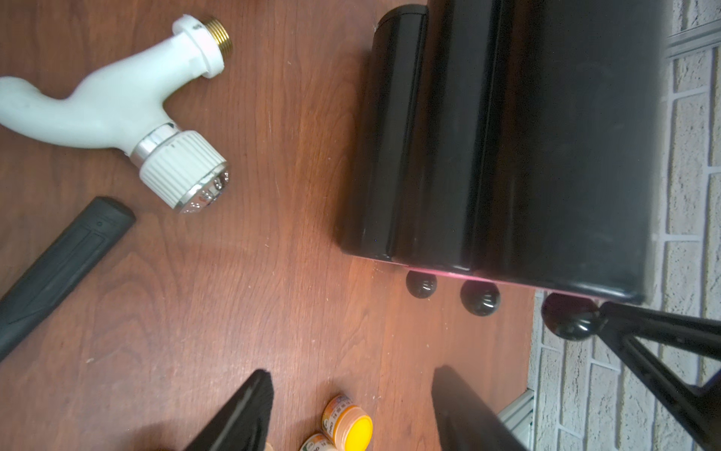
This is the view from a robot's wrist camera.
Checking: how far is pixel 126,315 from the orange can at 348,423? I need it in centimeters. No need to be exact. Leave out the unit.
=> 17
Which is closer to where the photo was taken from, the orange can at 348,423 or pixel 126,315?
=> pixel 126,315
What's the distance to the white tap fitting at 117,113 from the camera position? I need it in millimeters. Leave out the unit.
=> 116
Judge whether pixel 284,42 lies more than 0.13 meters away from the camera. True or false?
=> True.
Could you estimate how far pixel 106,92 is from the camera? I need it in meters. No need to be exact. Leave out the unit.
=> 0.11
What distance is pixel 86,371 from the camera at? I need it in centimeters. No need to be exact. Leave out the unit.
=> 13
